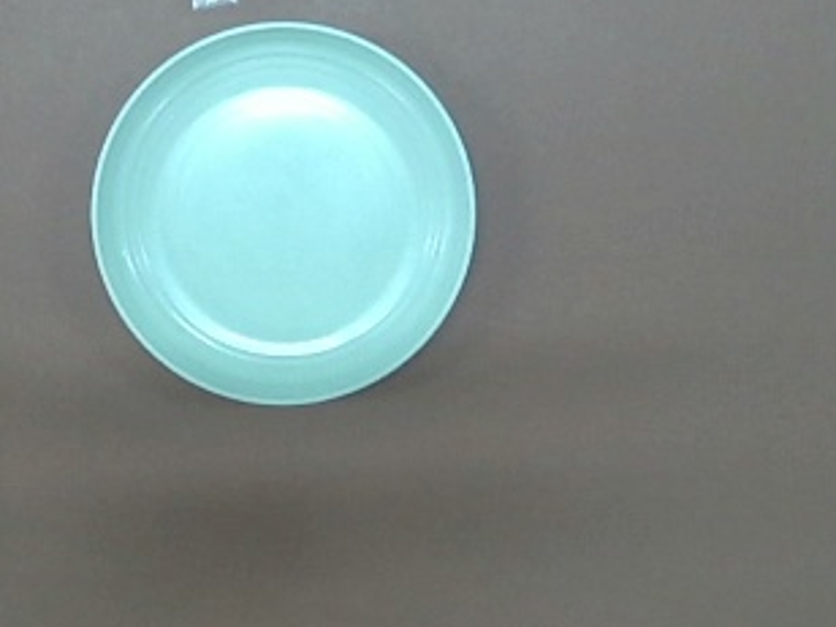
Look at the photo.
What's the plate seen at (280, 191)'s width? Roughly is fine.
20 cm
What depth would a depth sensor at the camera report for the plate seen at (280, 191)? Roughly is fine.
56 cm
